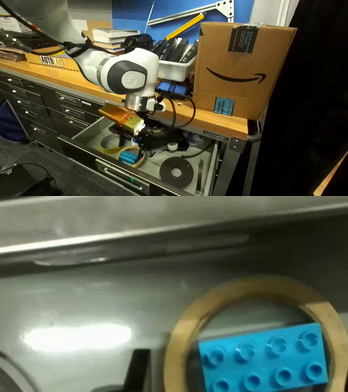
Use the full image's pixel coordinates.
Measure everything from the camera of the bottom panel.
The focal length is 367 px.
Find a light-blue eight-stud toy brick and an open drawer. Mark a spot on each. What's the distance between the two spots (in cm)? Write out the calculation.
Light-blue eight-stud toy brick: at (265, 361), depth ≈ 22.6 cm
Open drawer: at (162, 216), depth ≈ 16.2 cm
Difference in the image plane ≈ 8.9 cm
Depth difference = 22.6 − 16.2 = 6.4 cm
Total distance = √(difference in the image plane² + depth difference²) = √(8.9² + 6.4²) = 11.0 cm
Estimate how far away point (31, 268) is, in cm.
23.9
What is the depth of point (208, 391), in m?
0.227
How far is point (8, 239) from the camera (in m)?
0.160
